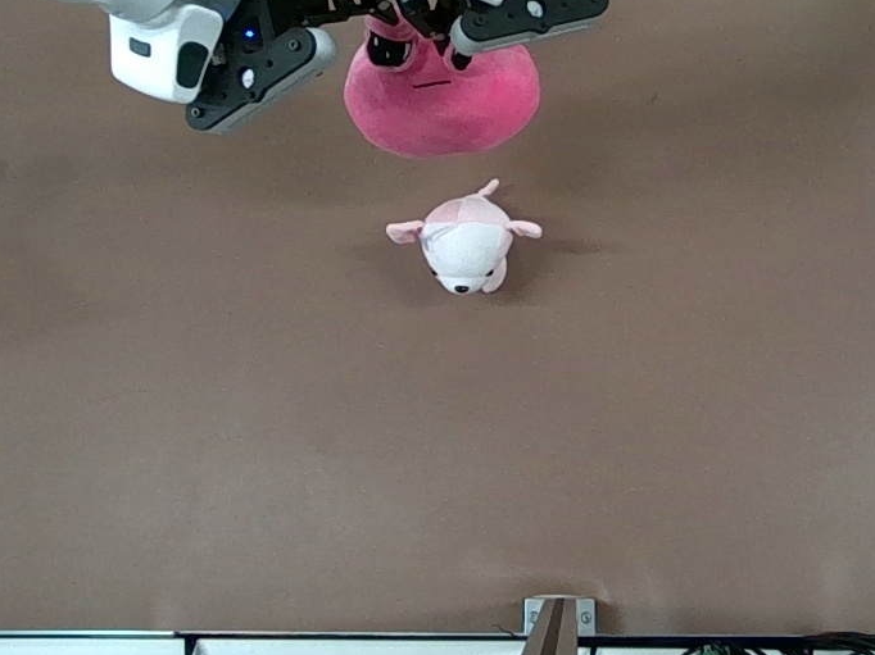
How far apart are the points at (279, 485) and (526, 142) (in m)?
0.539
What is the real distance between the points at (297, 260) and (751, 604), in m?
0.701
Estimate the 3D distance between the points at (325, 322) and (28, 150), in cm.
50.3
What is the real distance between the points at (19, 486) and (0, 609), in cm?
13.6
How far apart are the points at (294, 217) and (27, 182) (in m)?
0.379
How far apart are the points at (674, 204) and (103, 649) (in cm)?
86.6
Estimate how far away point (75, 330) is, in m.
1.092
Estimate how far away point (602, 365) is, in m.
1.064
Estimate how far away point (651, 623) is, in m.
0.952
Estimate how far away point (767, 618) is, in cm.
96.0
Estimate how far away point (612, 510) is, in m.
1.002
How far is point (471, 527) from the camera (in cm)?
100.1
